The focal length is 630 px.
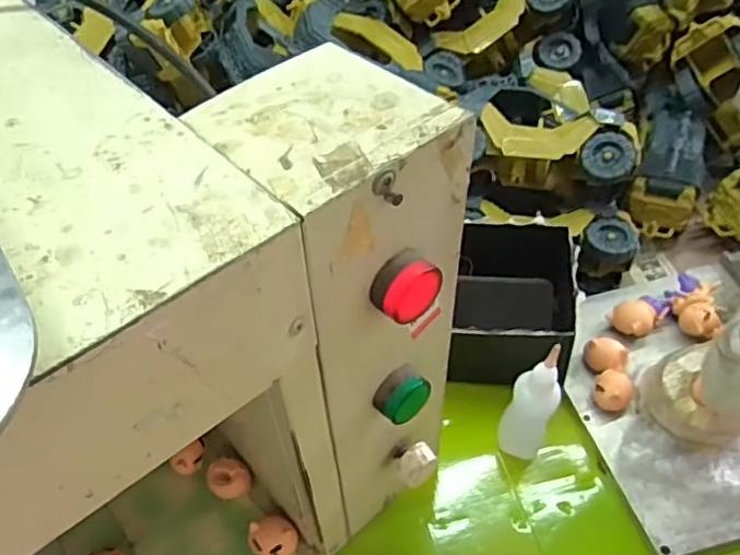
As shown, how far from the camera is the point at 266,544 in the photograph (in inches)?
14.89

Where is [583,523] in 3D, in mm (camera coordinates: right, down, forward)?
(140, 163, 419)

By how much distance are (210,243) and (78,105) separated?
4.19 inches

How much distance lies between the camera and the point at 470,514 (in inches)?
16.74

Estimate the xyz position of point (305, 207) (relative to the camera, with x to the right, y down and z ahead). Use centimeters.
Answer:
(-2.2, -2.3, 21.0)

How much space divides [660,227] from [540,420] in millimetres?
235

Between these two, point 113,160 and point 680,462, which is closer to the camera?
point 113,160

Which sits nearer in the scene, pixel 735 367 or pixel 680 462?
pixel 735 367

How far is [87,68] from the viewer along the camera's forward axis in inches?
10.81

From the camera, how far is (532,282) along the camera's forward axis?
19.64 inches

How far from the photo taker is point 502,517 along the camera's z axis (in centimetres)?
42.4

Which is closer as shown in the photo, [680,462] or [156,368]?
[156,368]

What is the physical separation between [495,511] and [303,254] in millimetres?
288

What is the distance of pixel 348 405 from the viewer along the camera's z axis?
313mm

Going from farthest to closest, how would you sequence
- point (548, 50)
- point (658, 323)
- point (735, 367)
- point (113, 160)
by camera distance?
point (548, 50) → point (658, 323) → point (735, 367) → point (113, 160)

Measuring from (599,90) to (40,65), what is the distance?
0.509m

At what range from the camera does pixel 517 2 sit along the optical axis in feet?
1.909

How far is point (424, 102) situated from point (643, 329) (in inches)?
12.68

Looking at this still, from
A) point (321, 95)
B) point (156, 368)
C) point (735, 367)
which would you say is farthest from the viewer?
point (735, 367)

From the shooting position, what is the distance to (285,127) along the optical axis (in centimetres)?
24.1

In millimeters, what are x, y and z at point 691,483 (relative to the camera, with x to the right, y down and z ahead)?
(211, 136, 425)

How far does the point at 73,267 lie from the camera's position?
19.2cm

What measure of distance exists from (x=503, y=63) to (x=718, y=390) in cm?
35.5
